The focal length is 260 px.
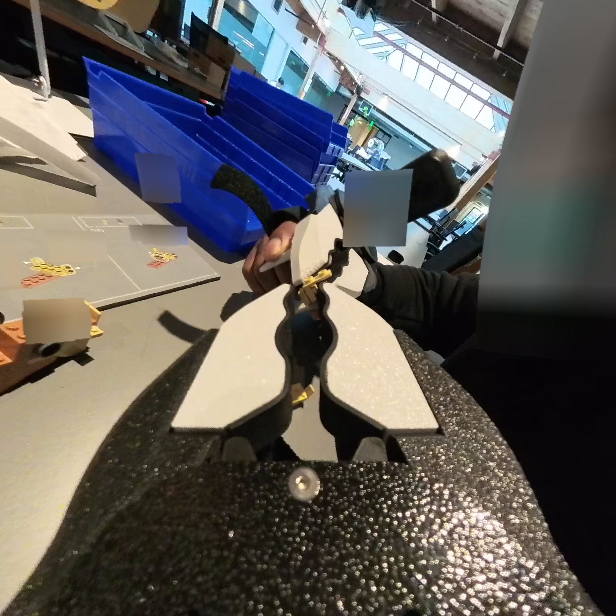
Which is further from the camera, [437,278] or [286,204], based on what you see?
[286,204]

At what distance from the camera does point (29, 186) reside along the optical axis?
0.868ft

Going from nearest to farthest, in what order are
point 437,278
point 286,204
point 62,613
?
1. point 62,613
2. point 437,278
3. point 286,204

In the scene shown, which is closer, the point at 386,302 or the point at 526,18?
the point at 386,302

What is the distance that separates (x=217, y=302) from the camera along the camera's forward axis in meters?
0.284

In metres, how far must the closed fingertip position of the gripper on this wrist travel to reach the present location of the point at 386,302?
0.254

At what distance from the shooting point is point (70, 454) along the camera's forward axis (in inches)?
5.58

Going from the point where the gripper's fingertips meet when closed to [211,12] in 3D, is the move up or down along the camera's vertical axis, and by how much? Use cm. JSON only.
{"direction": "up", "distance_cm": 525.2}

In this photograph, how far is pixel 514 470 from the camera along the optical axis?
55 mm

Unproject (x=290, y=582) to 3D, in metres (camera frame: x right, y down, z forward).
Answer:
(-0.003, 0.041, 0.038)

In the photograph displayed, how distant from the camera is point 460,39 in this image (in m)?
4.094

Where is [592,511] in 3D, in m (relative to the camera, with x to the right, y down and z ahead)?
(0.179, 0.128, 0.163)

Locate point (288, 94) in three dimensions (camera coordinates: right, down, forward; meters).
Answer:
(-0.046, -0.498, 0.604)

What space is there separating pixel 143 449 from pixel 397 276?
0.372 metres

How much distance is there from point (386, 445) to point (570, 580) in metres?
0.033

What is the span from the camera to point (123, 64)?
1427mm

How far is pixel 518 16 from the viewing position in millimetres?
3496

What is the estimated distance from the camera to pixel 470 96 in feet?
16.267

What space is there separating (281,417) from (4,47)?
7.560ft

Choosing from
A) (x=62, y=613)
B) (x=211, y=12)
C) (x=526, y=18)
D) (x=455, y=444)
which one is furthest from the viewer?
(x=211, y=12)

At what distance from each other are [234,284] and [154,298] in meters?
0.097

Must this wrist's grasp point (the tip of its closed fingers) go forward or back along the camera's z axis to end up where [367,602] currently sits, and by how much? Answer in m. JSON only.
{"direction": "back", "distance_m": 0.106}

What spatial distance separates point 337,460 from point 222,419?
19.3 cm

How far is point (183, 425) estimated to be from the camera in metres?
0.063

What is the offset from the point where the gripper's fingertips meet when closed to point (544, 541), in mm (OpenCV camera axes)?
(42, 52, -98)

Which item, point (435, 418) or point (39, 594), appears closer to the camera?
point (39, 594)

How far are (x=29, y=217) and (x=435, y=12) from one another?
6066 mm
